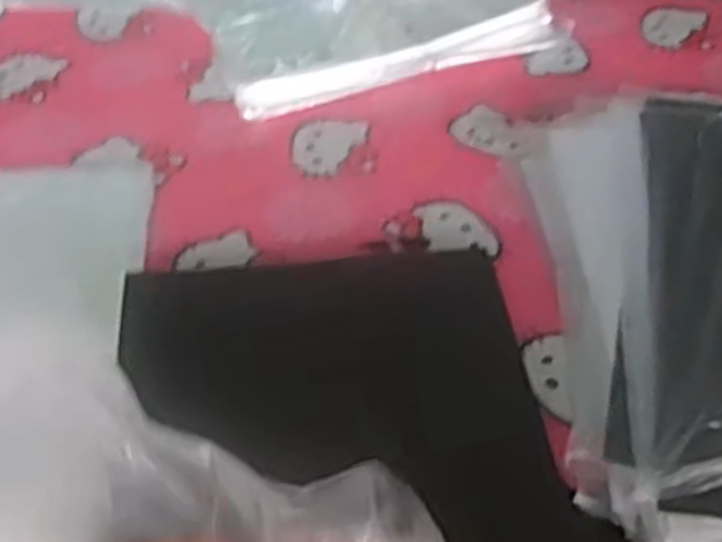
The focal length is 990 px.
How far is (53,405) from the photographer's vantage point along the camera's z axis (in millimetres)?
526

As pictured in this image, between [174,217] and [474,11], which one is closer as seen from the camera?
[174,217]

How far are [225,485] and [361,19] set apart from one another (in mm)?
597

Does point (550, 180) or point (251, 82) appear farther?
point (251, 82)

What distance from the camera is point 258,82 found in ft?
2.84

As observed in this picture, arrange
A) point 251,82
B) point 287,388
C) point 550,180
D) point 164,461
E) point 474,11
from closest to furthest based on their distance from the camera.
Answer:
point 164,461, point 287,388, point 550,180, point 251,82, point 474,11

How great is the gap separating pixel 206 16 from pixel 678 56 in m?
0.47

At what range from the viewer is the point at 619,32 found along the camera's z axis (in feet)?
3.23

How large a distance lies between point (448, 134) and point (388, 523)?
525 millimetres

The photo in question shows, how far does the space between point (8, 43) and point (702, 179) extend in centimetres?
66.7

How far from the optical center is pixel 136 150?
83.9 centimetres

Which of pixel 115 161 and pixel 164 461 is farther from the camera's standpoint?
pixel 115 161

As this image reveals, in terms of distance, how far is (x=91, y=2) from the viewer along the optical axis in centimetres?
102.1

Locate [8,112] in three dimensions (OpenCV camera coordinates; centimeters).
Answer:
(-31.6, -14.4, 89.0)

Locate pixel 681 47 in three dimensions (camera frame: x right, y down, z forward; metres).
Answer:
(0.321, -0.225, 0.975)

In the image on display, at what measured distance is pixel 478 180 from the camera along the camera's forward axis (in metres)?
0.81

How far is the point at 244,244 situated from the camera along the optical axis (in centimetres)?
75.7

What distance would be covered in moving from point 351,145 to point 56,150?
0.827 feet

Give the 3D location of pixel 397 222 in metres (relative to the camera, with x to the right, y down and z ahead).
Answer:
(0.029, -0.039, 0.775)

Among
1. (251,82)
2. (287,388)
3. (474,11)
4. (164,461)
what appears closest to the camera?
(164,461)

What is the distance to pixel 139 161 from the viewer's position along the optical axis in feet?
2.68

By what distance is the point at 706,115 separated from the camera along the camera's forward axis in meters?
0.80

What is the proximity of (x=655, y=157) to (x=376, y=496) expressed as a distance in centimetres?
45.8
